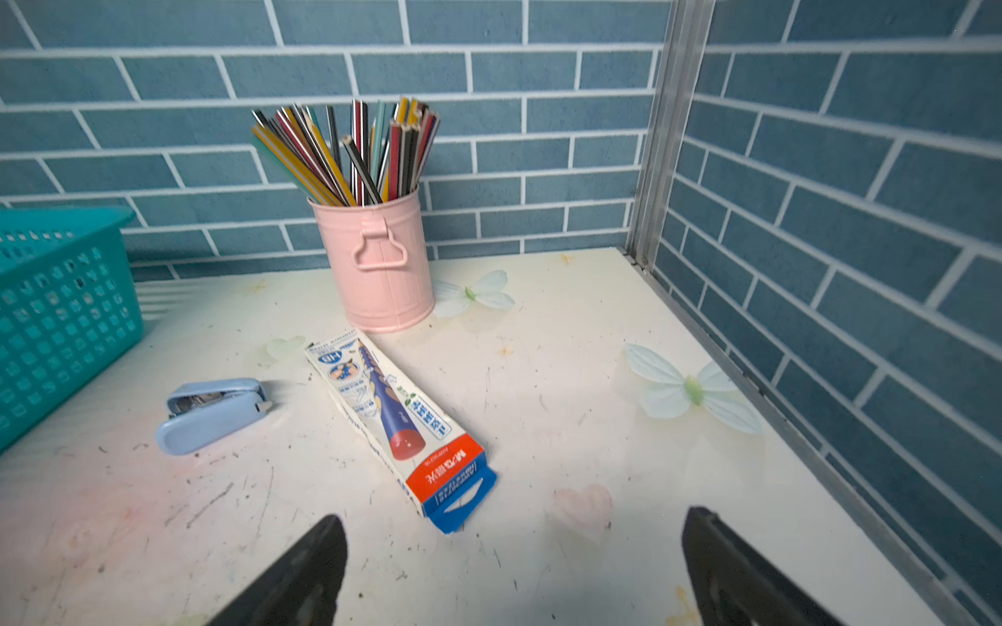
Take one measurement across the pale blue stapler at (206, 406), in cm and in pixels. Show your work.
Real size ≈ 4.5 cm
Edge pixels: (194, 382), (222, 437)
Size in the image = sqrt((222 - 194)^2 + (437 - 382)^2) = 62 px
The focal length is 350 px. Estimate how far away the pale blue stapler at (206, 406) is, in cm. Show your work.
Distance from the camera = focal length * real size / size in the image = 350 * 4.5 / 62 = 25.4 cm
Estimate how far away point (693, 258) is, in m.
0.448
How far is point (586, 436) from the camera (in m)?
0.255
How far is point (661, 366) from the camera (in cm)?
31.3
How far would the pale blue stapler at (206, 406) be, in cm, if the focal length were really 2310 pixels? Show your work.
Distance from the camera = focal length * real size / size in the image = 2310 * 4.5 / 62 = 167.7 cm
